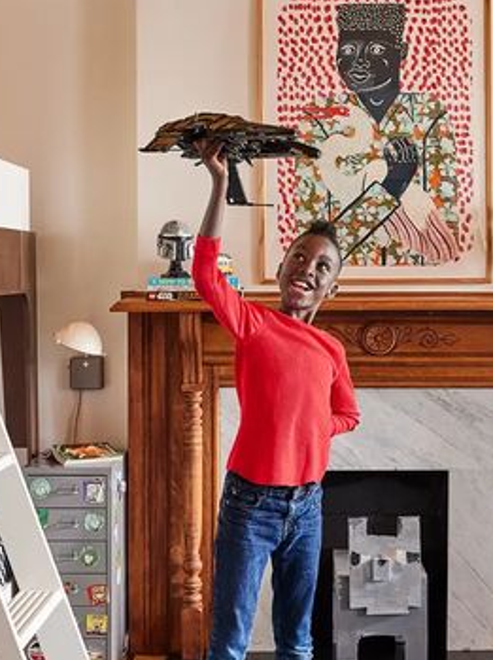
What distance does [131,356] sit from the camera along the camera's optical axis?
476 cm

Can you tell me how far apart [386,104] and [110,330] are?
128 cm

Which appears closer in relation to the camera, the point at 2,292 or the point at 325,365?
the point at 325,365

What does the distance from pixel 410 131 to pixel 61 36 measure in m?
1.30

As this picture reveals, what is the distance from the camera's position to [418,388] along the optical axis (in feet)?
15.6

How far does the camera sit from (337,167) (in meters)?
4.81

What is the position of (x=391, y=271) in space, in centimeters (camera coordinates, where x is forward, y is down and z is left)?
(480, -21, -51)

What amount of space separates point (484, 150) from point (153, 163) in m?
1.16

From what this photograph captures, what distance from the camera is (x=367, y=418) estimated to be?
4.75 metres

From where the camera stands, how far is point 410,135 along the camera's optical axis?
4.80 meters

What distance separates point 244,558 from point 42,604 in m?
0.61

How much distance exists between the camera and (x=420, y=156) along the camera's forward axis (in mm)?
4799

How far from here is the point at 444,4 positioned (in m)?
4.78

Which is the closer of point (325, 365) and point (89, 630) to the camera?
point (325, 365)

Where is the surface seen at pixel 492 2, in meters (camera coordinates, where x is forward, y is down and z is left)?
(4.77, -1.14, -0.86)

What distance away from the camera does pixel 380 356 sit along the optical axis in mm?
4708

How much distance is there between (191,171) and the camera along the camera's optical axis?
4.81 metres

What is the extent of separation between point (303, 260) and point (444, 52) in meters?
1.74

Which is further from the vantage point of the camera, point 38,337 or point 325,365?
point 38,337

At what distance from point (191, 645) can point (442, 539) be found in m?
0.96

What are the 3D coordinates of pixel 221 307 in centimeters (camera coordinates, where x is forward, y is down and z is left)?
(327, -5, 6)
